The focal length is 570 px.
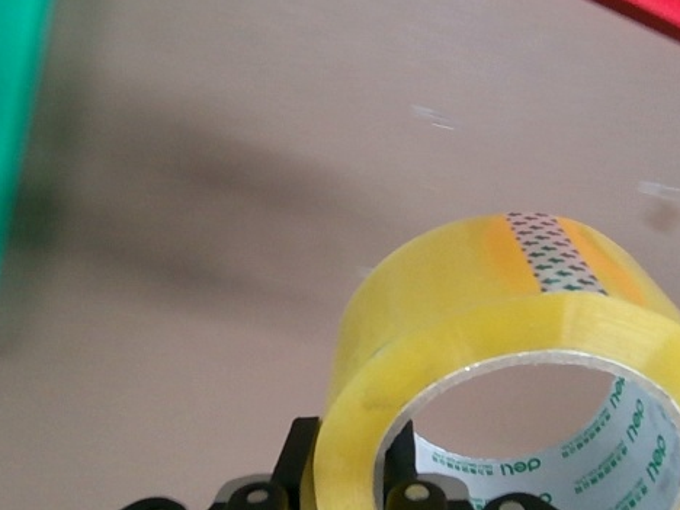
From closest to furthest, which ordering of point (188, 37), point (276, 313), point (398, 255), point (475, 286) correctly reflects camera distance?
point (475, 286) → point (398, 255) → point (188, 37) → point (276, 313)

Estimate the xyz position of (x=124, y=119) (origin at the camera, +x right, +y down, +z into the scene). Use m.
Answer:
(-0.137, -0.086, 0.368)

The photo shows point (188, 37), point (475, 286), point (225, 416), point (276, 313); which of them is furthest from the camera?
point (225, 416)

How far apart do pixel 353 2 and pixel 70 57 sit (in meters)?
0.178

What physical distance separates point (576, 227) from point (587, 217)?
334mm

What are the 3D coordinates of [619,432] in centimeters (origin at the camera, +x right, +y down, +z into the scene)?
(8.5, 5.4, 16.5)

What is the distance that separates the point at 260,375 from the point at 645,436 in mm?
342

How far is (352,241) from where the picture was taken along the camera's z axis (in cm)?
42.5

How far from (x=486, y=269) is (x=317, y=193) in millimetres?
287

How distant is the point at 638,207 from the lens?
17.80 inches

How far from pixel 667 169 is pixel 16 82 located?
1.533 feet

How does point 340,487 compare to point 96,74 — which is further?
point 96,74

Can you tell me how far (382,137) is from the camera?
0.398m

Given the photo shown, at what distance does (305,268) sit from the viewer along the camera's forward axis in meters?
0.428

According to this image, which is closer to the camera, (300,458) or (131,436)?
(300,458)

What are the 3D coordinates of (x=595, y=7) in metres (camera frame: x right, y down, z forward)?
(0.184, -0.178, 0.384)

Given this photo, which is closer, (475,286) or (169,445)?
(475,286)

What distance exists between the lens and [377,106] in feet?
1.277

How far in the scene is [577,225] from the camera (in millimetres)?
150

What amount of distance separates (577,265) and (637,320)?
1.8cm

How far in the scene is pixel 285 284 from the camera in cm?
43.0

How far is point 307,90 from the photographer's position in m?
0.379

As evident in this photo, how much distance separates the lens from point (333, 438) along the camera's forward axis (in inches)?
5.25
